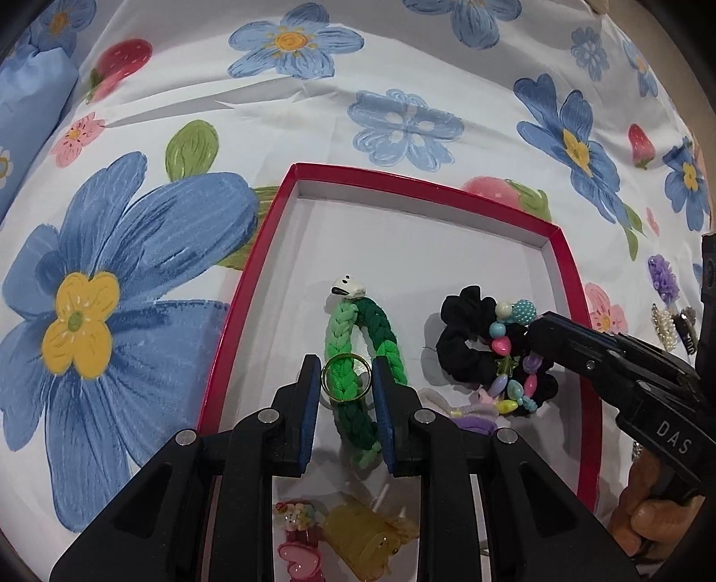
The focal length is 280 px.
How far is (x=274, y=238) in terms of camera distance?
0.515ft

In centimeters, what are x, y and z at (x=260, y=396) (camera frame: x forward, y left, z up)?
(12.2, 4.1, -4.9)

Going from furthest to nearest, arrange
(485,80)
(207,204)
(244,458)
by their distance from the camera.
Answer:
(485,80)
(207,204)
(244,458)

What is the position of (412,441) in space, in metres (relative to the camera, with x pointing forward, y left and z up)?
(0.072, -0.020, -0.044)

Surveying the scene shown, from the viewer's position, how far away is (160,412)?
10.7 centimetres

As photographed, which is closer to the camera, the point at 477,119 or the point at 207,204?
the point at 207,204

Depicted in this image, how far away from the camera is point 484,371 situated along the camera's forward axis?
0.408 feet

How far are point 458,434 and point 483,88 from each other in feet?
1.251

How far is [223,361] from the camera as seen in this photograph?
0.366 ft

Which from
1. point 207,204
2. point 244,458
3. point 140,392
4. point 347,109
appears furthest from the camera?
point 347,109

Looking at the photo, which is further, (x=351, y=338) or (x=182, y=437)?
(x=351, y=338)

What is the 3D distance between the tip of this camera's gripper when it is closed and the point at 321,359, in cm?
1.2

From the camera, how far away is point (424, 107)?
0.220 metres

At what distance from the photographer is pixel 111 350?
4.53 inches

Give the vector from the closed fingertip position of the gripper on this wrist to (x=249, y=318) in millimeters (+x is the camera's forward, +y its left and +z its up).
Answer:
(6, 49, 22)

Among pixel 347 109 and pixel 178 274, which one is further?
pixel 347 109

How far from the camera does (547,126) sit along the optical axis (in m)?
0.264

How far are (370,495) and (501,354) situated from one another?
9.8 centimetres

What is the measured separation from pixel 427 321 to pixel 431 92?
25.2cm

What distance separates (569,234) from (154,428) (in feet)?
1.153

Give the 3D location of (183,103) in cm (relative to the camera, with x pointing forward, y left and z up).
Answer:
(18.7, 15.9, 18.8)

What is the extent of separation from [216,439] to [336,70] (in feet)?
1.002

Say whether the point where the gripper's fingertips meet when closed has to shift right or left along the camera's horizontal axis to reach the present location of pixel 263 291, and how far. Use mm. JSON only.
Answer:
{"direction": "left", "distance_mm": 44}

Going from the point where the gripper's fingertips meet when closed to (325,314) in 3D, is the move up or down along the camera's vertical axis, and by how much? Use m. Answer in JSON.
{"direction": "up", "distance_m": 0.024}

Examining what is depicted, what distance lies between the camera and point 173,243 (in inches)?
5.74

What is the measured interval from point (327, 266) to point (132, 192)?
0.165m

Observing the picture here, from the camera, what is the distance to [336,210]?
18.1 cm
